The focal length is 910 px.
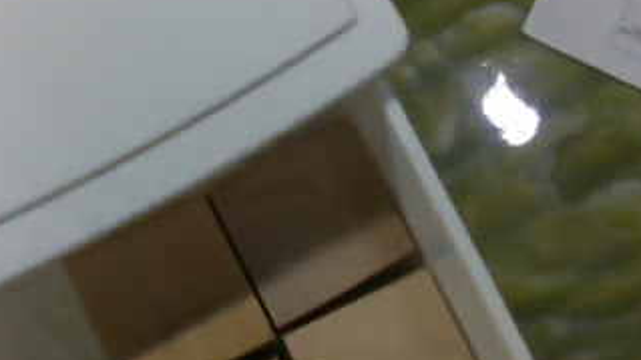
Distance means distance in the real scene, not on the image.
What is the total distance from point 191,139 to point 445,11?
242 mm

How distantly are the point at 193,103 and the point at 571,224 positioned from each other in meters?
0.257

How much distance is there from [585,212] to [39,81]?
0.291 meters

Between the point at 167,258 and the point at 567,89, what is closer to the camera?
the point at 167,258

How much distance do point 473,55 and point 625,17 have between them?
0.251 feet

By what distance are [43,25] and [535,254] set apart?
0.910 feet

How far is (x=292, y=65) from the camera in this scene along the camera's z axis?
0.793 ft

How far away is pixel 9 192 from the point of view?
0.229 metres

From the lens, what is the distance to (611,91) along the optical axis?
1.483ft

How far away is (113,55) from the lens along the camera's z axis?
23.7 centimetres

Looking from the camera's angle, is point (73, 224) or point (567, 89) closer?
point (73, 224)

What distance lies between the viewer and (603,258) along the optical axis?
0.442 m

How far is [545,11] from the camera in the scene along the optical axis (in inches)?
17.78

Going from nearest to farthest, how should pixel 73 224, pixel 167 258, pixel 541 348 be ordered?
pixel 73 224
pixel 167 258
pixel 541 348

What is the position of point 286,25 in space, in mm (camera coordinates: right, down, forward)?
(-9, -42, 243)

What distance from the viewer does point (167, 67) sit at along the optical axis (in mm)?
238

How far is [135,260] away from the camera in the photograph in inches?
10.72

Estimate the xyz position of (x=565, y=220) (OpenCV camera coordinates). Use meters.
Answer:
(0.113, 0.018, 0.443)

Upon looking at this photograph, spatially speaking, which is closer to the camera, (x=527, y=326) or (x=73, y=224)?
(x=73, y=224)

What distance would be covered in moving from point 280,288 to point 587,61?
0.242m

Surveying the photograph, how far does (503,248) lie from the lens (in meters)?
0.438

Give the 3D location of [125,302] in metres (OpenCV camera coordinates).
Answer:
(-0.058, 0.037, 0.270)

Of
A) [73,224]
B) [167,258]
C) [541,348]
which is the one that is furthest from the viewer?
[541,348]
